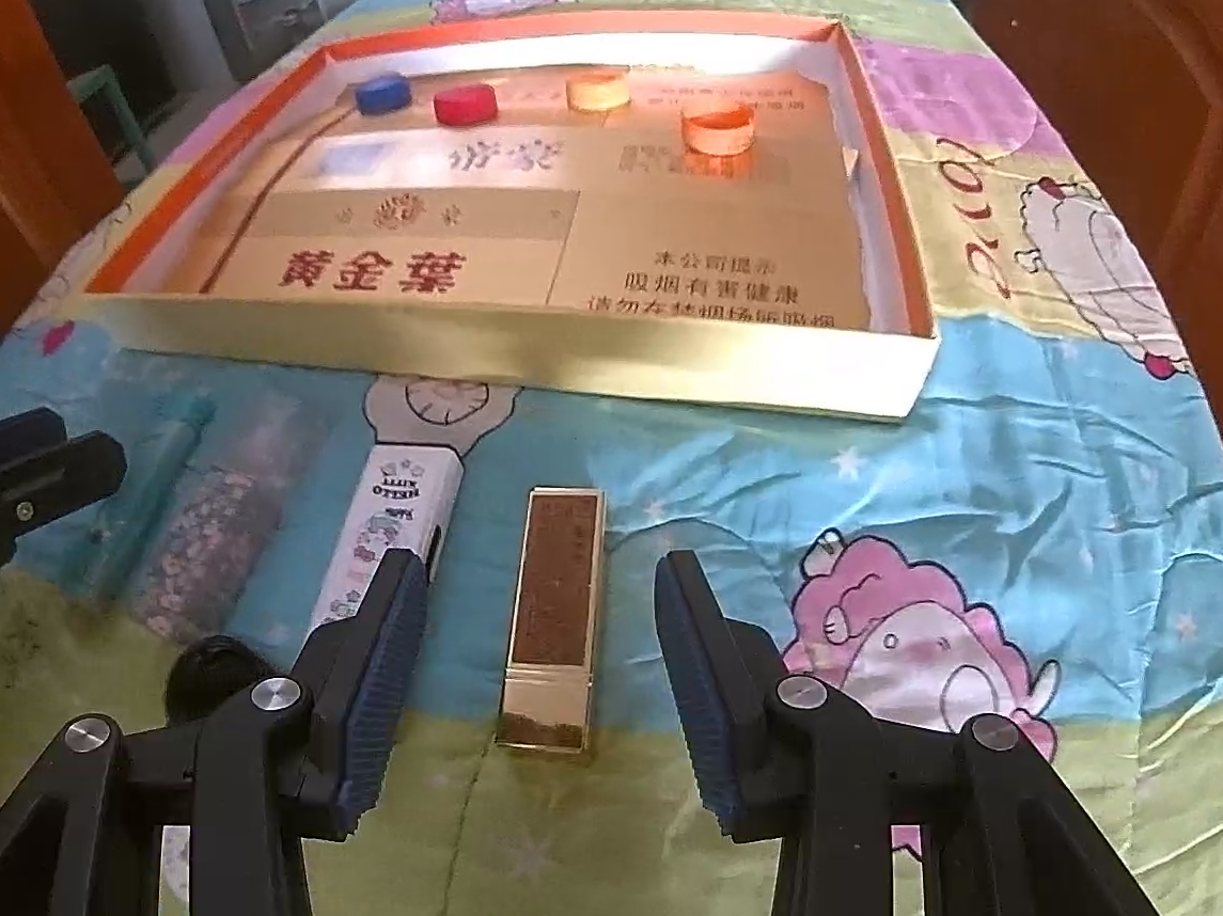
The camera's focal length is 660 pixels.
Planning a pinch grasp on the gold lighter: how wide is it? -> approximately 18 millimeters
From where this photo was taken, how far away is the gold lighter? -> approximately 131 millimeters
